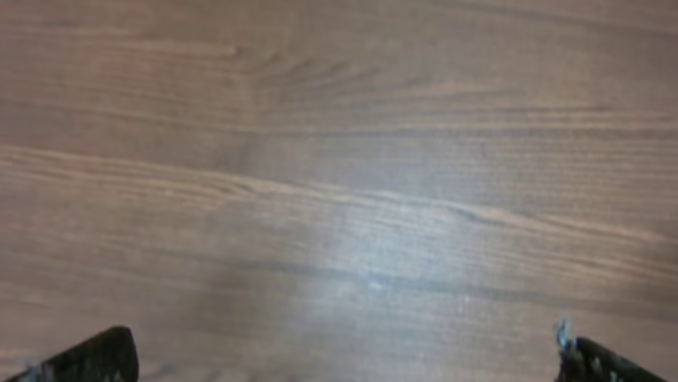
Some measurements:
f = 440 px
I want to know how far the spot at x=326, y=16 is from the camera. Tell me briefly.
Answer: It's about 42.6 cm away.
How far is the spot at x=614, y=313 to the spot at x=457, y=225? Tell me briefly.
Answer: I get 16.5 cm.
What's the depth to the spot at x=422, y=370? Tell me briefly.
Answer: It's about 35.9 cm away.
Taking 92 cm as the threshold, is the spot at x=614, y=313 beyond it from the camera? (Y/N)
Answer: N.
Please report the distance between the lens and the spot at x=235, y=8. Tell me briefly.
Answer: Depth: 42.2 cm.
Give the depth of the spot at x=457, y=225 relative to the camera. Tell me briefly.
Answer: 38.9 cm or so.
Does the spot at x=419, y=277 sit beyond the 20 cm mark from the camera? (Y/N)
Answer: Y.
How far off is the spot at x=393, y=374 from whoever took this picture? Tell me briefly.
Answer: 35.7 cm from the camera.
